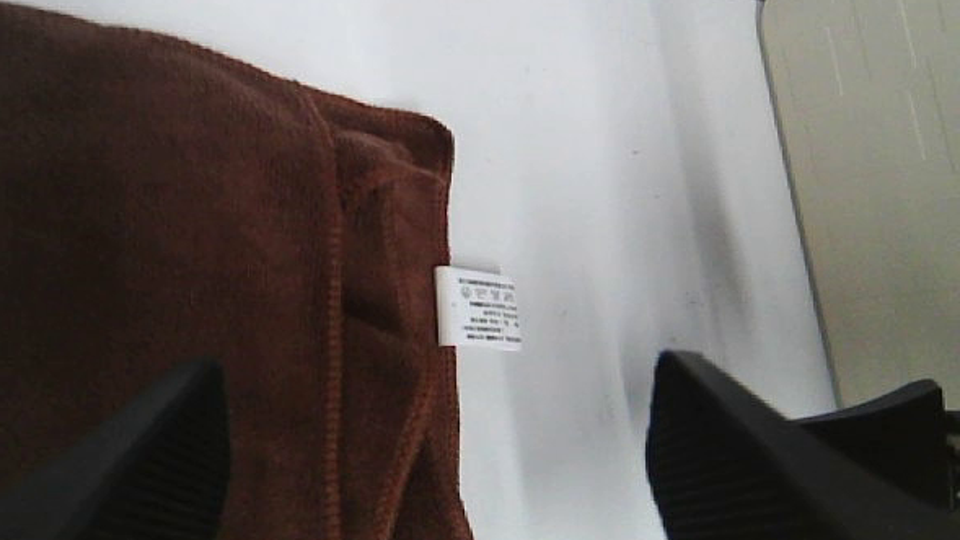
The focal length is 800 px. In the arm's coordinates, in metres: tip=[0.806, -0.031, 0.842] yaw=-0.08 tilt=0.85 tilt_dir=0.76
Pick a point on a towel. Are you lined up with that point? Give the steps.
Towel: at (131, 222)
Going straight down, the gripper lands at: (162, 402)
Gap right in the image ≈ -0.015 m
Gap up in the image ≈ 0.043 m
Image right, in the arm's axes = (cos(yaw), sin(yaw)) = (cos(-0.08), sin(-0.08)) = (0.997, -0.080)
Image up, in the arm's axes = (-sin(yaw), cos(yaw)) = (0.080, 0.997)
Move = gap right × image right + gap up × image up = -0.015 × (0.997, -0.080) + 0.043 × (0.080, 0.997) = (-0.012, 0.044) m
Target = tip + move = (0.806, -0.031) + (-0.012, 0.044) = (0.794, 0.013) m
Distance to move = √((-0.012)² + 0.044²) = 0.046 m
Lined up (within 0.02 m)? 0.046 ≥ 0.02, so no
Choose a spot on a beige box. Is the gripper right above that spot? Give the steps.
Beige box: at (879, 141)
Going straight down, the gripper lands at: (162, 402)
Gap right in the image ≈ 0.302 m
Gap up in the image ≈ 0.116 m
Image right, in the arm's axes = (cos(yaw), sin(yaw)) = (cos(-0.08), sin(-0.08)) = (0.997, -0.080)
Image up, in the arm's axes = (-sin(yaw), cos(yaw)) = (0.080, 0.997)
Move = gap right × image right + gap up × image up = 0.302 × (0.997, -0.080) + 0.116 × (0.080, 0.997) = (0.310, 0.091) m
Target = tip + move = (0.806, -0.031) + (0.310, 0.091) = (1.116, 0.060) m
Distance to move = √(0.310² + 0.091²) = 0.323 m
Lined up (within 0.02 m)? 0.323 ≥ 0.02, so no
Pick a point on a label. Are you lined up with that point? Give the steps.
Label: at (480, 309)
Going straight down, the gripper lands at: (162, 402)
Gap right in the image ≈ 0.096 m
Gap up in the image ≈ 0.029 m
Image right, in the arm's axes = (cos(yaw), sin(yaw)) = (cos(-0.08), sin(-0.08)) = (0.997, -0.080)
Image up, in the arm's axes = (-sin(yaw), cos(yaw)) = (0.080, 0.997)
Move = gap right × image right + gap up × image up = 0.096 × (0.997, -0.080) + 0.029 × (0.080, 0.997) = (0.098, 0.021) m
Target = tip + move = (0.806, -0.031) + (0.098, 0.021) = (0.904, -0.010) m
Distance to move = √(0.098² + 0.021²) = 0.100 m
Lined up (within 0.02 m)? 0.100 ≥ 0.02, so no
